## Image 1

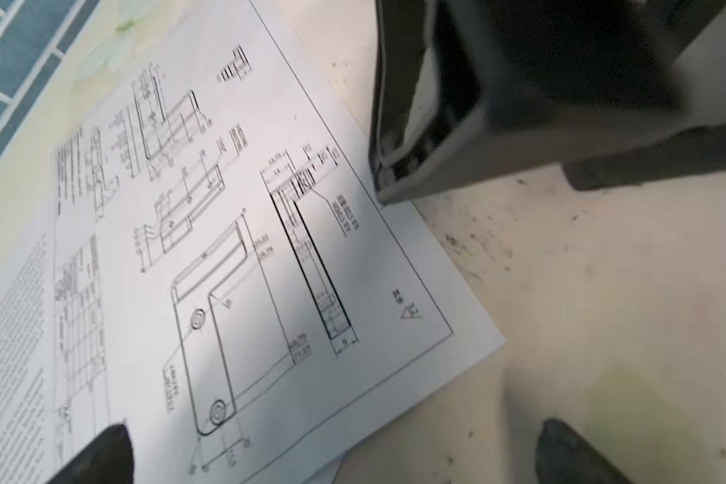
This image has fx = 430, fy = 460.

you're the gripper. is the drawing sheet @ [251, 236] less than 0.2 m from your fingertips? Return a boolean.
True
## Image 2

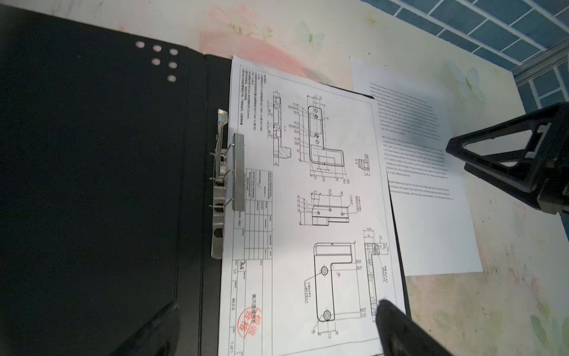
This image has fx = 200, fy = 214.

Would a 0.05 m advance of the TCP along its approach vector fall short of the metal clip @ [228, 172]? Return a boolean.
True
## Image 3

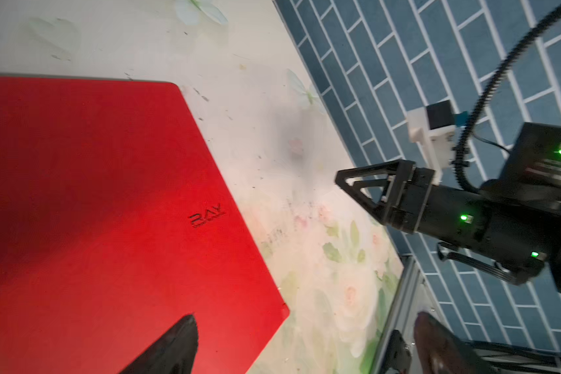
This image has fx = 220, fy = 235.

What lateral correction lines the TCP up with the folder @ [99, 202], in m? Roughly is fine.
Left by 0.17 m.
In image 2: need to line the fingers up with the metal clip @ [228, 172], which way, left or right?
Left.
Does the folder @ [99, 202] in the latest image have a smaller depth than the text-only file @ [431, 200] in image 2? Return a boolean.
True
